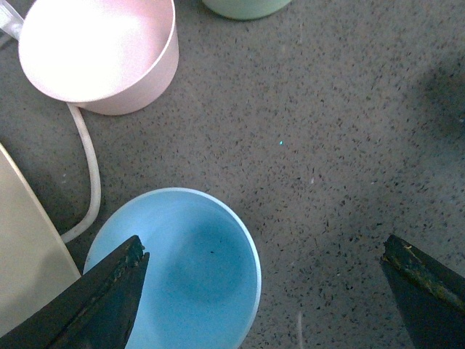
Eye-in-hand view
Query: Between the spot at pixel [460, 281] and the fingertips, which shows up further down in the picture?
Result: the spot at pixel [460, 281]
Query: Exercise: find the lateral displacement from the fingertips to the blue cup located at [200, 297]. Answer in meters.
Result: 0.030 to the left
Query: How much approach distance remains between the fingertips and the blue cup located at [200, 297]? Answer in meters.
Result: 0.051
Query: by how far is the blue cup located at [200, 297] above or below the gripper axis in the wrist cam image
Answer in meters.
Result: 0.096 down
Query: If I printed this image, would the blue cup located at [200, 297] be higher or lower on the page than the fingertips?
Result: lower
